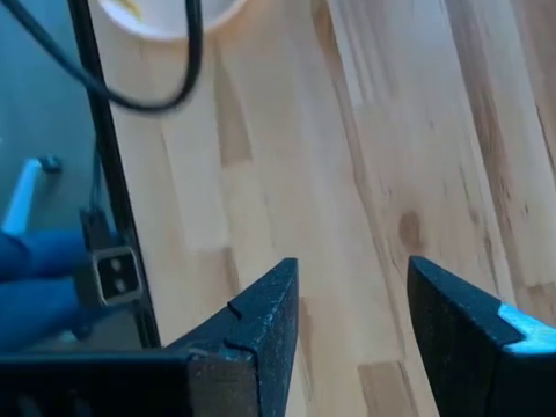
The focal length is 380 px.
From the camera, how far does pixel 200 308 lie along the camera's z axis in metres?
0.355

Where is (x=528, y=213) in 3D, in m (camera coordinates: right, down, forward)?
(0.186, 0.004, 0.259)

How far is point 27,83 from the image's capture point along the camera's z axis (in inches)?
58.26

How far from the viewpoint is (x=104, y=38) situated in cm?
38.3

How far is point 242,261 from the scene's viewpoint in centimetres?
34.0

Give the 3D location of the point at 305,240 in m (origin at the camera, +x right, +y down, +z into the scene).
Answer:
(0.024, 0.027, 0.319)

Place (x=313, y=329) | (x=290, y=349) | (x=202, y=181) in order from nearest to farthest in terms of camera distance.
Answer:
(x=290, y=349) → (x=313, y=329) → (x=202, y=181)

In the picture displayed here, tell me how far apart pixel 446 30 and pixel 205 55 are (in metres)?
0.206

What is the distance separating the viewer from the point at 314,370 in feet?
1.048

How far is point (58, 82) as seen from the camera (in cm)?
143.0

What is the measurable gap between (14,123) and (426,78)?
1.651 meters

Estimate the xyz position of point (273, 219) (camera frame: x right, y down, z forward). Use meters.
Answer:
(-0.002, 0.010, 0.329)

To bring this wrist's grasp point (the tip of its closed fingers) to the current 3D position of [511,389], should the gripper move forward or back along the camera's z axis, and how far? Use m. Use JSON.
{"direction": "back", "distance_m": 0.052}

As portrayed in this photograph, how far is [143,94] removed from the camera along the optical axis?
0.370 metres

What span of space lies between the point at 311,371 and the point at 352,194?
0.512 ft

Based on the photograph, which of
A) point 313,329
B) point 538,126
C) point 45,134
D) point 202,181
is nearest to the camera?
point 538,126

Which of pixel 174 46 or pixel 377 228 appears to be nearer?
pixel 377 228

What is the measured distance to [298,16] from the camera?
1.037 feet

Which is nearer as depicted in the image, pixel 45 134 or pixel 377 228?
pixel 377 228

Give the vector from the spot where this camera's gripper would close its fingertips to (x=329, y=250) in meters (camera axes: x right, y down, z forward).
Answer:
(0.021, 0.017, 0.205)

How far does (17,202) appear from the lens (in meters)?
1.351

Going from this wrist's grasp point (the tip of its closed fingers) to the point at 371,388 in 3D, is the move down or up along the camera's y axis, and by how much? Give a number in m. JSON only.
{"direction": "down", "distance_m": 0.131}

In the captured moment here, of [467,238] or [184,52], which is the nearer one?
[467,238]

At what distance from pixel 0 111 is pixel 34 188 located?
0.359 meters

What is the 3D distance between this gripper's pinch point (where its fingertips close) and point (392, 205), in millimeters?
200

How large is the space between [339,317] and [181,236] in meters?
0.163

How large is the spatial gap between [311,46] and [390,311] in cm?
22.8
